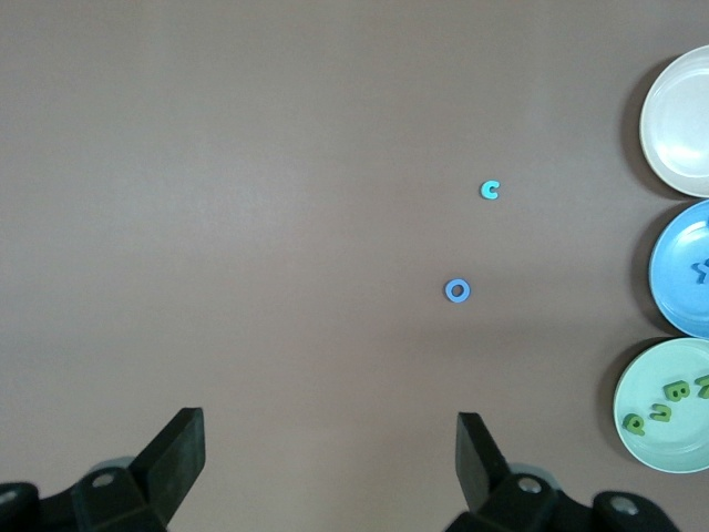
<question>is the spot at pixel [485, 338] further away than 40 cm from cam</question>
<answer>yes</answer>
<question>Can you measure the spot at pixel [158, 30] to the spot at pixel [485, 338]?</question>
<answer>62.2 cm</answer>
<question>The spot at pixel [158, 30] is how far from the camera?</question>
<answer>57.7 cm</answer>
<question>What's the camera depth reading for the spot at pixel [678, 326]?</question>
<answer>59.5 cm</answer>
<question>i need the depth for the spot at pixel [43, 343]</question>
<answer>61.8 cm</answer>
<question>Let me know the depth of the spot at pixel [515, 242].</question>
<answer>60.4 cm</answer>
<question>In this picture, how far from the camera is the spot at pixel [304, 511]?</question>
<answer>64.3 cm</answer>
